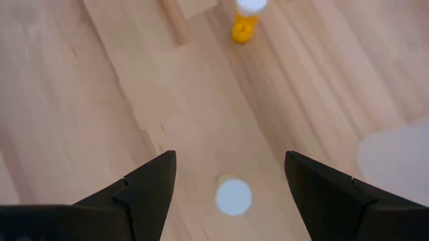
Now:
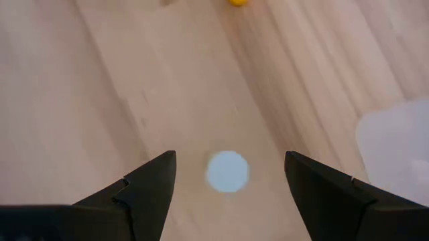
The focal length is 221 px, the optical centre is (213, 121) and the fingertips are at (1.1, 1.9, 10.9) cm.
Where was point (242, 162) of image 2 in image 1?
[247, 189]
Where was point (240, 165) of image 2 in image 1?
[244, 193]
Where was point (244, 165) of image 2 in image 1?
[247, 193]
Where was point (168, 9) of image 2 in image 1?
[182, 48]
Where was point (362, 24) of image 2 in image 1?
[359, 52]
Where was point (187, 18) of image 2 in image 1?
[198, 55]
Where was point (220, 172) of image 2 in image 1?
[227, 198]
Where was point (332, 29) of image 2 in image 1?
[331, 58]
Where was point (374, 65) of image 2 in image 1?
[372, 89]
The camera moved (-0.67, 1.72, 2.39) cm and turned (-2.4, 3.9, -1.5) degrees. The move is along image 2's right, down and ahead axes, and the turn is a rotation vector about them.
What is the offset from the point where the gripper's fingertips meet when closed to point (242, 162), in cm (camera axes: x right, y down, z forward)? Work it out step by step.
In image 1: (247, 189)
Lens distortion: small
Without the rotation = (247, 189) rotated by (2.4, -3.9, 1.5) degrees = (230, 179)
Parallax in y = 179 - 162 = 17 px
Pixels from centre = 179 - 121 = 58 px
Depth = (focal length × move down - pixels from centre × move ahead) / parallax = (221 × 1.72 - 58 × 2.39) / 17 = (380.12 - 138.62) / 17 = 241.5 / 17 = 14.2 cm
Right of the camera = (x - centre x) × depth / focal length = (242 - 213) × 14.2 / 221 = 1.9 cm
Down from the camera = (y - centre y) × depth / focal length = (162 - 121) × 14.2 / 221 = 2.6 cm
From the fingertips = (right, down, depth) - fingertips = (1.9, 2.6, 14.2) - (1.1, 1.9, 10.9) = (0.8, 0.7, 3.3) cm
Between the fingers? no
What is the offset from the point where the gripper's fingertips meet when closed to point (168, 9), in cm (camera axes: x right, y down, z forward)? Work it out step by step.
In image 1: (182, 48)
Lens distortion: small
Without the rotation = (182, 48) rotated by (2.4, -3.9, 1.5) degrees = (168, 36)
Parallax in y = 36 - 9 = 27 px
Pixels from centre = 36 - 121 = -85 px
Depth = (focal length × move down - pixels from centre × move ahead) / parallax = (221 × 1.72 - (-85) × 2.39) / 27 = (380.12 - (-203.15)) / 27 = 583.27 / 27 = 21.6 cm
Right of the camera ≈ -4.4 cm
Down from the camera ≈ -11.1 cm
From the fingertips = (right, down, depth) - fingertips = (-4.4, -11.1, 21.6) - (1.1, 1.9, 10.9) = (-5.5, -13.0, 10.7) cm
Between the fingers? no
